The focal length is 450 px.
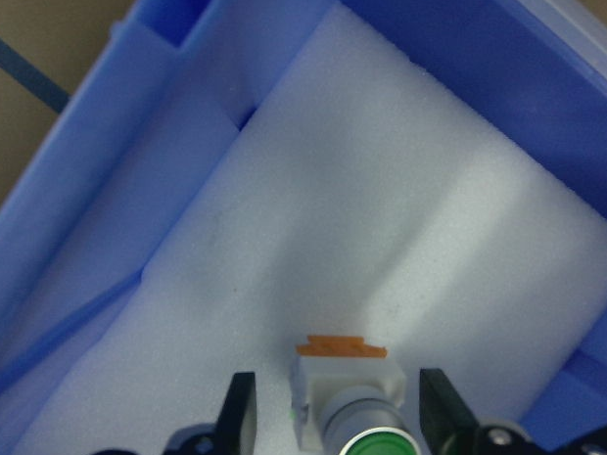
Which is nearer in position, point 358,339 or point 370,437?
point 370,437

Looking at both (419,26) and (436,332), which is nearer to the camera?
(419,26)

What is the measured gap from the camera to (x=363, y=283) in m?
0.218

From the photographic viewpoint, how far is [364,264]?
217 millimetres

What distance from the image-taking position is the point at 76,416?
0.707 ft

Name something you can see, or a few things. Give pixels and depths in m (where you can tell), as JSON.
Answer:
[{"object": "button", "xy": [351, 409], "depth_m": 0.161}, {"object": "blue bin", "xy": [105, 176]}]

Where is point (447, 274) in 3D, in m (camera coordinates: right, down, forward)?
(0.070, 0.023, 0.219)

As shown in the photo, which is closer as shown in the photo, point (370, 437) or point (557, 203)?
point (370, 437)

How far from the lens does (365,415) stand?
0.155 m

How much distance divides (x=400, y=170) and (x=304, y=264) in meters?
0.063

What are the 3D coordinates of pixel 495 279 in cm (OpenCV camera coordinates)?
(9.4, 2.5, 22.1)

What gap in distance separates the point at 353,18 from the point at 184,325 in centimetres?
16.2

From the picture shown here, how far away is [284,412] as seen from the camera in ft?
0.729

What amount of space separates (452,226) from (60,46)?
20.0 cm

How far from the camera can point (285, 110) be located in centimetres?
20.6

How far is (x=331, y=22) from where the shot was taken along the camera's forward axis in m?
0.204

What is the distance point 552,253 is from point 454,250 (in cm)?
5.0

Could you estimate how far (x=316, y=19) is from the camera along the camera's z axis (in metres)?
0.192
